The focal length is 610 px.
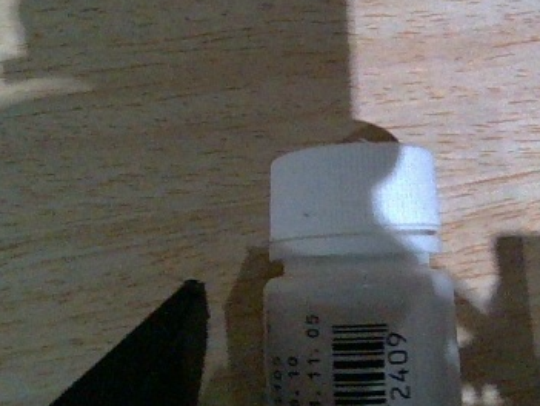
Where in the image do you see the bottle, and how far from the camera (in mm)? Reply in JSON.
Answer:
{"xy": [359, 392], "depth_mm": 82}

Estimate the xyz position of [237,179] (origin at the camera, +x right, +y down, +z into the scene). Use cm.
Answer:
(-0.6, -0.5, 11.7)

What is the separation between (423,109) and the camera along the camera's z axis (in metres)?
0.116

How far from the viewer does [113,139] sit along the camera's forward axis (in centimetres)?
12.0

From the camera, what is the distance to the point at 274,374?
89 mm

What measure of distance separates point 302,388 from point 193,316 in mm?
20

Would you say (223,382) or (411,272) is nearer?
(411,272)

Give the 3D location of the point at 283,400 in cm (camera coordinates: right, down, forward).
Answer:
(0.2, 2.8, 8.8)

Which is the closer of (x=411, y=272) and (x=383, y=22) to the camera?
(x=411, y=272)

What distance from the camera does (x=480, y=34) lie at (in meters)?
0.117

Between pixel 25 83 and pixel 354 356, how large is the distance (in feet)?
0.271

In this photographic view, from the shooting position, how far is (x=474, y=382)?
10.9cm

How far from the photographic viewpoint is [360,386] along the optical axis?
0.083 metres

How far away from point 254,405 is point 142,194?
44 mm

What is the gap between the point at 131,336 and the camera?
0.088 m

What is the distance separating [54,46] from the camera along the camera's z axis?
12.3 centimetres

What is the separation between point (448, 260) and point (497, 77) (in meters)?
0.038

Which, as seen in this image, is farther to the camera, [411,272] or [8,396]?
[8,396]
